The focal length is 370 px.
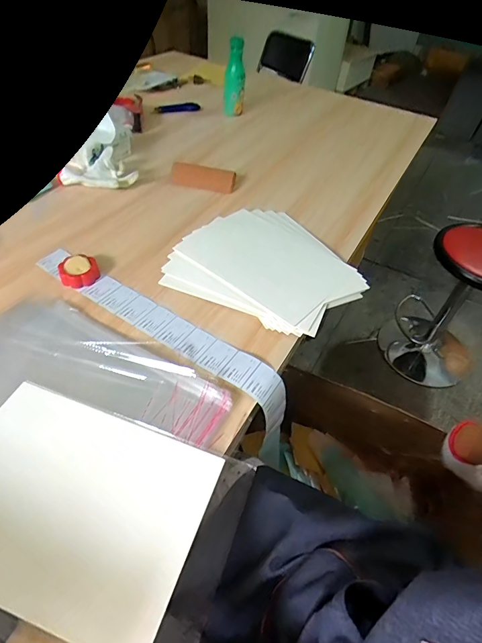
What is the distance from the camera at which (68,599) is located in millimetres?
366

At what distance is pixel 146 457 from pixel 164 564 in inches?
4.62

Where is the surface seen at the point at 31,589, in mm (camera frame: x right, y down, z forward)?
(-203, 260, 363)

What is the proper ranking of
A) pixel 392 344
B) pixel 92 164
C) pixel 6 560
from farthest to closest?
pixel 392 344 > pixel 92 164 > pixel 6 560

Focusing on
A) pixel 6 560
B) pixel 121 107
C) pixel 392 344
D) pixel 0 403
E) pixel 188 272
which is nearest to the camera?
pixel 6 560

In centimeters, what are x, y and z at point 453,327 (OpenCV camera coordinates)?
(99.1, 3.0, 174.8)

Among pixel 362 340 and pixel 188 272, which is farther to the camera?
pixel 362 340

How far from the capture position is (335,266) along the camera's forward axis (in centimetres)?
74.7

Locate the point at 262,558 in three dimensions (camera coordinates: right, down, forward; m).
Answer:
(0.028, 0.309, 0.487)

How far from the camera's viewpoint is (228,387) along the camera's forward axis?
0.54m

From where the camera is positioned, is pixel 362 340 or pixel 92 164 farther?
pixel 362 340

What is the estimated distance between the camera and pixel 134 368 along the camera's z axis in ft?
1.77

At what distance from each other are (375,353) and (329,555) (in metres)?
1.27

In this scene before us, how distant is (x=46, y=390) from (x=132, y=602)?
274 mm

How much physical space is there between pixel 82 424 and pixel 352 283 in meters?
0.53

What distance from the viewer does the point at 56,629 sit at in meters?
0.35

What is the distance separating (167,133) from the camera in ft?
3.79

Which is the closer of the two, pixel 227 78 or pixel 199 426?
pixel 199 426

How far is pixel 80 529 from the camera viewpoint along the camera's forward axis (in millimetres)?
411

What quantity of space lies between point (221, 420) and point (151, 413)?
0.09 metres

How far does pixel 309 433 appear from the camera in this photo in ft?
3.66

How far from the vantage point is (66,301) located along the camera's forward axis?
627mm

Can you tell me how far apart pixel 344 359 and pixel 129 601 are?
1.31 metres
